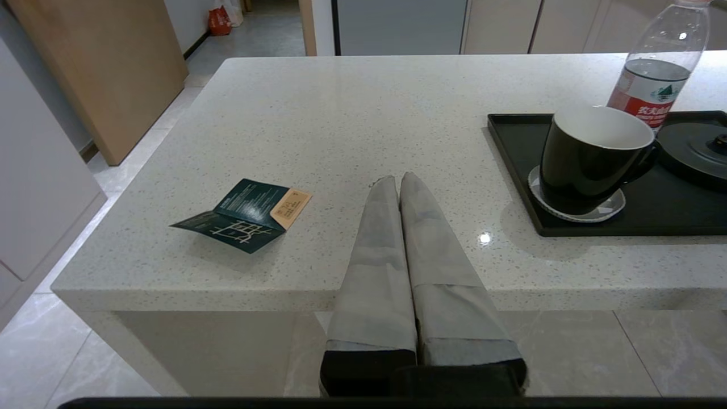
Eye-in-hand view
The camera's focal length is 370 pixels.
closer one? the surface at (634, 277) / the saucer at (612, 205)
The surface at (634, 277)
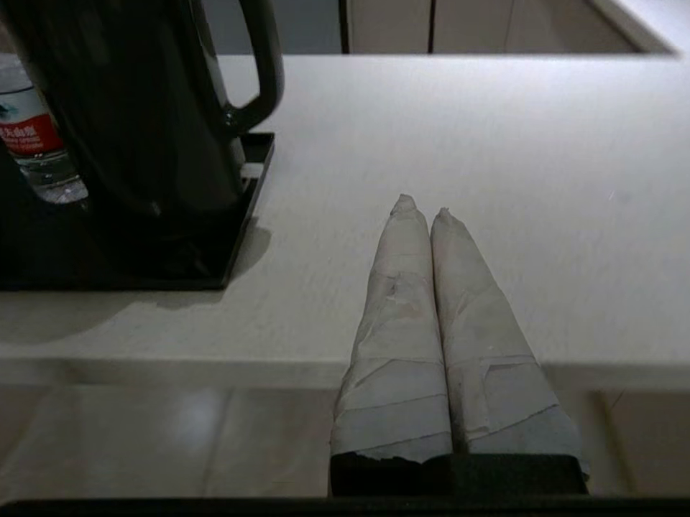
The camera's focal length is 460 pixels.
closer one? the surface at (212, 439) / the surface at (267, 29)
The surface at (267, 29)
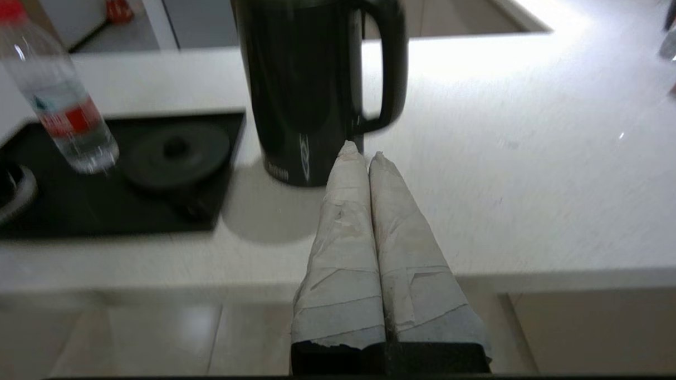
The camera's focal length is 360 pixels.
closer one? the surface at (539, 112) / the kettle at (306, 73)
The kettle at (306, 73)
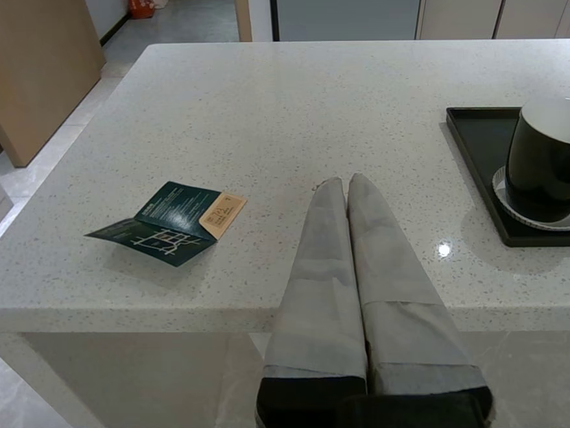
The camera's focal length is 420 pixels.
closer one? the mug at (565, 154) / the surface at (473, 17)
The mug at (565, 154)
